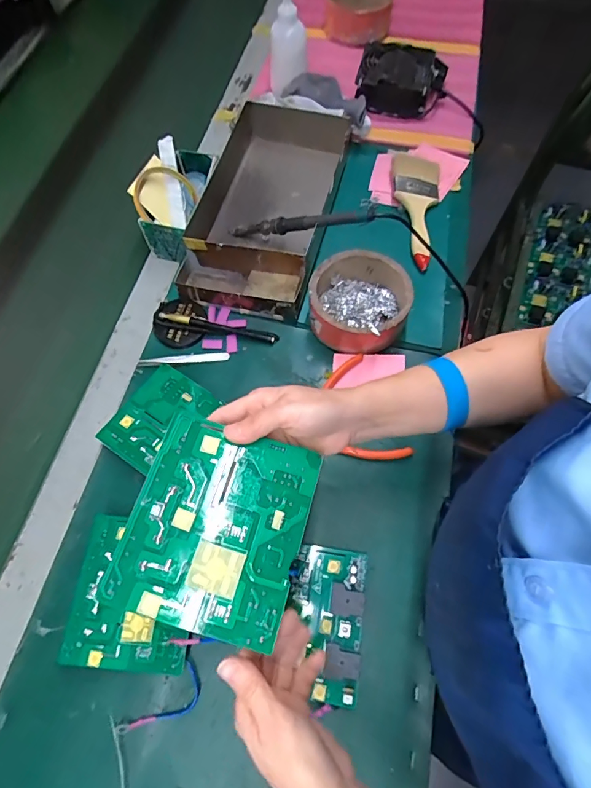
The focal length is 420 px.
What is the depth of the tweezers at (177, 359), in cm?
52.6
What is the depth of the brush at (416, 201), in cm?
60.4
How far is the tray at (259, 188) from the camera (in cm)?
59.1
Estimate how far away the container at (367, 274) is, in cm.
52.5
